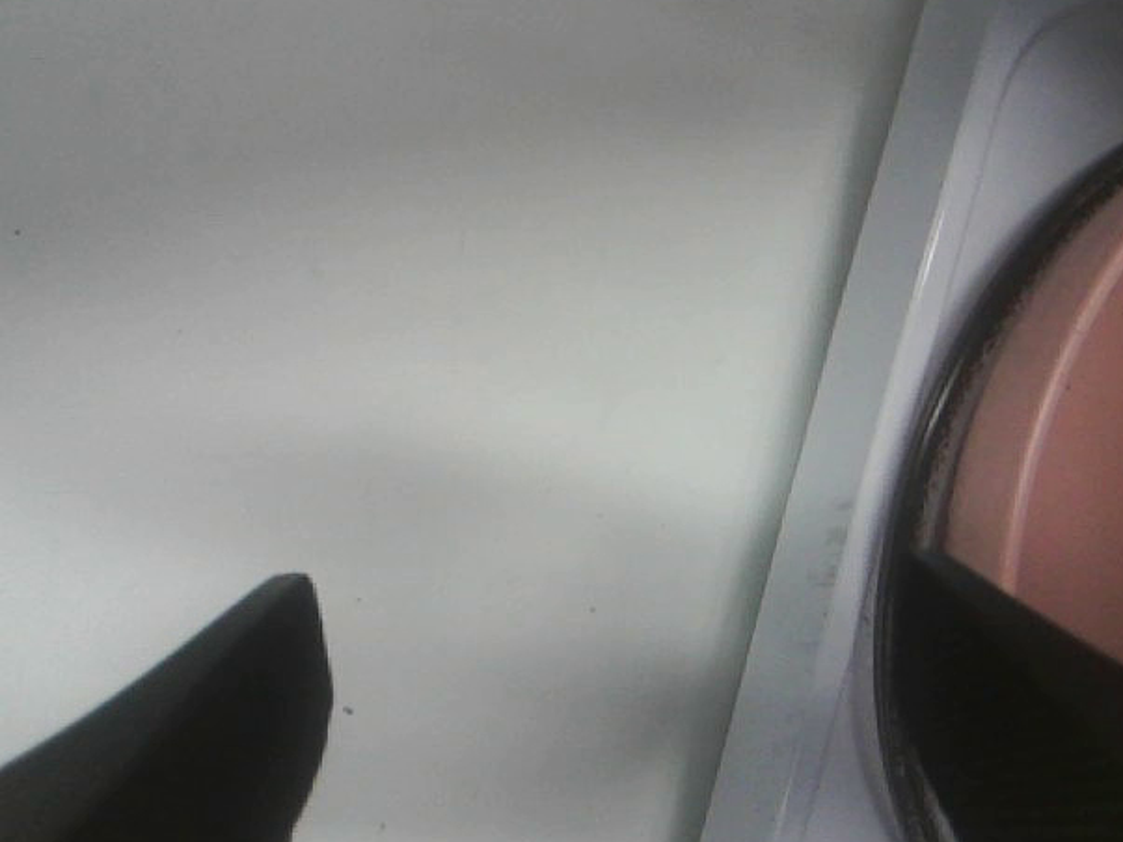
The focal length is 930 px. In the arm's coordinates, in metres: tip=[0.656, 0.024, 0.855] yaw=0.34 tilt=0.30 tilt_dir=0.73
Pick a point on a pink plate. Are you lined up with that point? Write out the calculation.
Pink plate: at (1099, 401)
Going straight down, the gripper lands at: (460, 400)
Offset right in the image ≈ 0.131 m
Offset up in the image ≈ 0.007 m
Image right, in the arm's axes = (cos(yaw), sin(yaw)) = (cos(0.34), sin(0.34)) = (0.943, 0.333)
Image up, in the arm's axes = (-sin(yaw), cos(yaw)) = (-0.333, 0.943)
Move = offset right · image right + offset up · image up = 0.131 · (0.943, 0.333) + 0.007 · (-0.333, 0.943) = (0.121, 0.050) m
Target = tip + move = (0.656, 0.024) + (0.121, 0.050) = (0.777, 0.074) m
Distance to move = √(0.121² + 0.050²) = 0.131 m
Lined up (within 0.02 m)? 0.131 ≥ 0.02, so no
